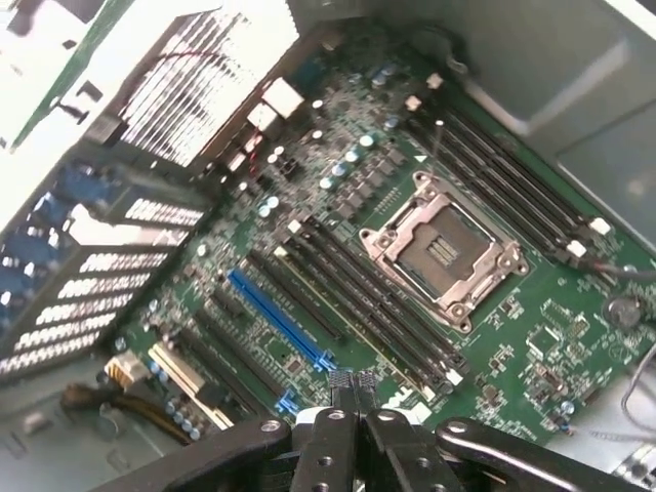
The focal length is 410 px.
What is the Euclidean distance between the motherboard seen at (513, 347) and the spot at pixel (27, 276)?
29.5 cm
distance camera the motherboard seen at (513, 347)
27.8 cm
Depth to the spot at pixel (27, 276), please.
20.0 cm
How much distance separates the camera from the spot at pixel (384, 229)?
28.5 cm
